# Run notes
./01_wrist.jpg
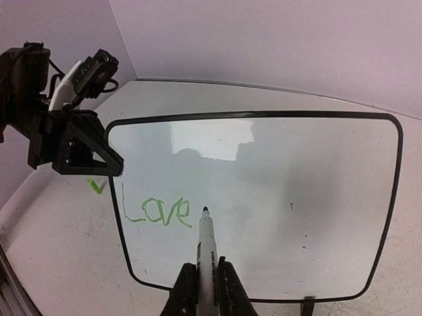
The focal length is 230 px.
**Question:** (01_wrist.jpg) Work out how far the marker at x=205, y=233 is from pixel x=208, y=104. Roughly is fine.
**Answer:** 50 cm

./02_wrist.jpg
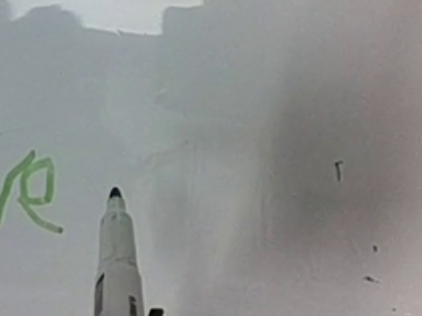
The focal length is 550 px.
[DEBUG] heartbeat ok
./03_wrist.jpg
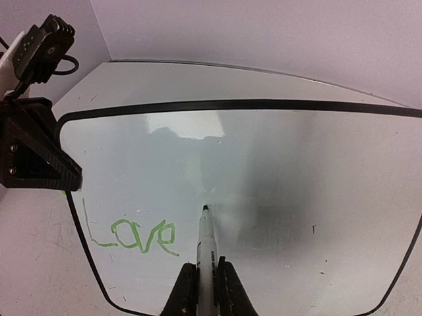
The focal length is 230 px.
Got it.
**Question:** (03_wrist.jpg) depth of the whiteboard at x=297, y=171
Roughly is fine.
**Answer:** 13 cm

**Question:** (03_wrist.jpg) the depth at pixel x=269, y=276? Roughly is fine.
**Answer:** 16 cm

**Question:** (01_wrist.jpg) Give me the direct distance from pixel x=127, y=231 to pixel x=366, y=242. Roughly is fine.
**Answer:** 26 cm

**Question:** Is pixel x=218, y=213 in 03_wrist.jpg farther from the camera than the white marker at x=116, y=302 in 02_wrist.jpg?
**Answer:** Yes

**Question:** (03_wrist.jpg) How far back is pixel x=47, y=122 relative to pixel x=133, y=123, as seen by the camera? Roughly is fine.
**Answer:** 2 cm

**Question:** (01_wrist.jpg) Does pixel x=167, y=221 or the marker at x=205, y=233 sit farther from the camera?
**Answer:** Pixel x=167, y=221

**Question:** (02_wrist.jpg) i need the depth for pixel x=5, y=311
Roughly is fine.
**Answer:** 22 cm

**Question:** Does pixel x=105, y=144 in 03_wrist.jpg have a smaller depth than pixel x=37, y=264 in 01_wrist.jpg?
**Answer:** Yes

